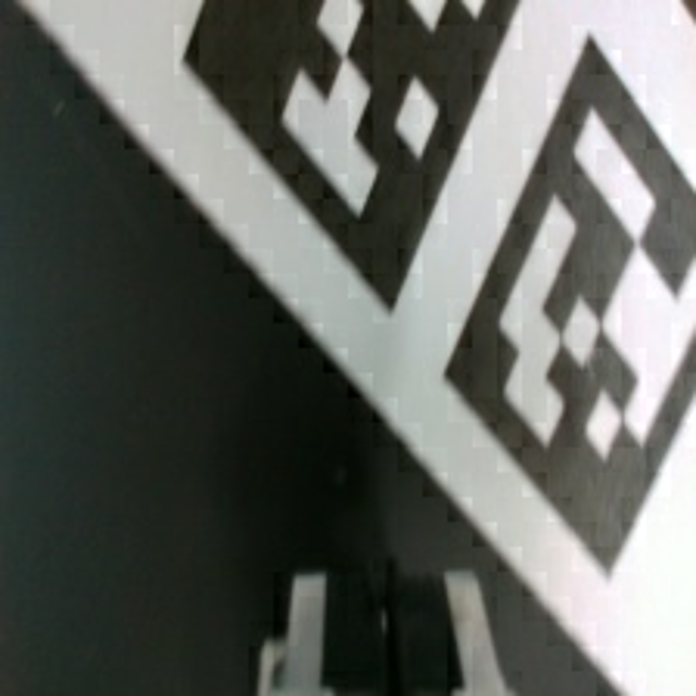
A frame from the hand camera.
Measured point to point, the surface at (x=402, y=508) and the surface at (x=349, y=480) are 12mm apart.
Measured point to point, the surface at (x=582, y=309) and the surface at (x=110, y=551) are 102mm apart.
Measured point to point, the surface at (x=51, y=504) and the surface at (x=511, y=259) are 97mm apart.
